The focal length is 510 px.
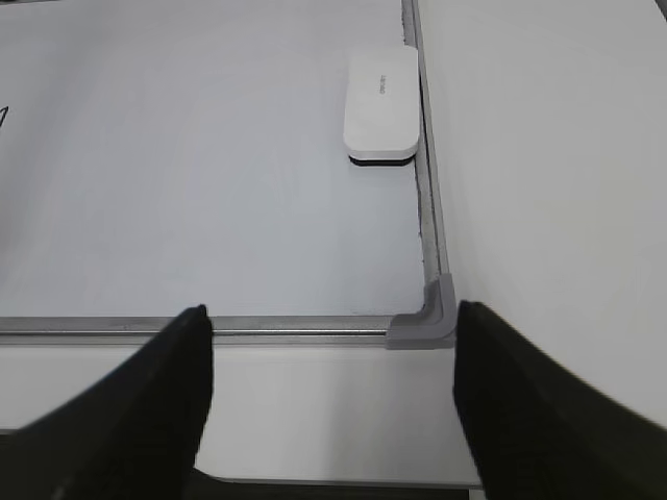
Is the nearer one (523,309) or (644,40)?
(523,309)

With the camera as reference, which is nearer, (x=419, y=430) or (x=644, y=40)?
(x=419, y=430)

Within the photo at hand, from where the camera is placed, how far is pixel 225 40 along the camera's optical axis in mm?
539

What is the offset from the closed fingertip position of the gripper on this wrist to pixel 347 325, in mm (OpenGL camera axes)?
(9, -37, -215)

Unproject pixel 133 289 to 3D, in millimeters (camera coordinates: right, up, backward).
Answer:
(-147, -42, -375)

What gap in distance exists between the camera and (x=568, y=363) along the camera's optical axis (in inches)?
12.63

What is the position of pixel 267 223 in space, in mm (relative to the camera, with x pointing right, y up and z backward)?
(-53, 6, -398)

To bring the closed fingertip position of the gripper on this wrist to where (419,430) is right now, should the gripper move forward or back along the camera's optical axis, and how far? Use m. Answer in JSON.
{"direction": "forward", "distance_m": 0.185}

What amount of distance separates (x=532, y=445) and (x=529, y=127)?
39.7 centimetres

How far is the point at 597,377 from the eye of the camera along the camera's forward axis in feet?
1.032

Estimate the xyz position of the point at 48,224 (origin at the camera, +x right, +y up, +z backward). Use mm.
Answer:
(-233, 5, -418)

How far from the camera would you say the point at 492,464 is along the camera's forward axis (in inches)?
3.83

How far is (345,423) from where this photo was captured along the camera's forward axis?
0.312 metres

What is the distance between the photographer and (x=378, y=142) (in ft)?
1.350

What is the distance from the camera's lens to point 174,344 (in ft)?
0.319

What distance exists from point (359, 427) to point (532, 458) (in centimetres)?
24.7

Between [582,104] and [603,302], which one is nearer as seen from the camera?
[603,302]

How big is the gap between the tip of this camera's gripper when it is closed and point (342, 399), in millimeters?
215

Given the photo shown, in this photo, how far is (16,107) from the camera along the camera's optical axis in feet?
1.659

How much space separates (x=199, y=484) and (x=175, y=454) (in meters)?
0.235

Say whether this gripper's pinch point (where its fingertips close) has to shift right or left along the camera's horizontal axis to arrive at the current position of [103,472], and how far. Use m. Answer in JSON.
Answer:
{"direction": "left", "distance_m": 0.029}

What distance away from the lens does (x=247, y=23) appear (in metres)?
0.552

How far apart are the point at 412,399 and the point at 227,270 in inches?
6.26

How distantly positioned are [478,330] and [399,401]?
9.13 inches

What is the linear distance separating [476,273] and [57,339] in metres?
0.295
